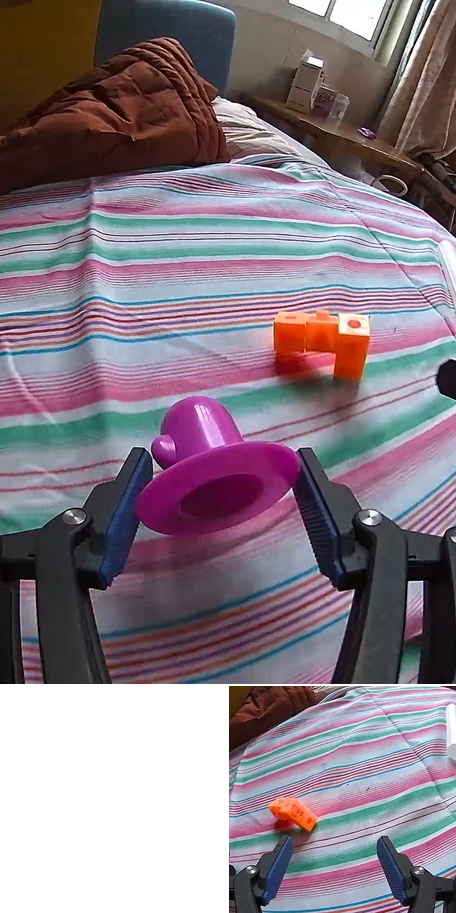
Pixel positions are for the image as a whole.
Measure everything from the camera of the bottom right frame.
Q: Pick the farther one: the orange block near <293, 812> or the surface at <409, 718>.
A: the surface at <409, 718>
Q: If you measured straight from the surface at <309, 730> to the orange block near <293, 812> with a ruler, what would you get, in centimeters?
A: 20.5 cm
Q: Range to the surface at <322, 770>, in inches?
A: 9.2 in
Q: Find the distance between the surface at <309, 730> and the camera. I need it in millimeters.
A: 301 mm
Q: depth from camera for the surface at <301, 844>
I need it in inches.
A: 7.1 in
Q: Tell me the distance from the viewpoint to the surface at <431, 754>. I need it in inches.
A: 8.2 in
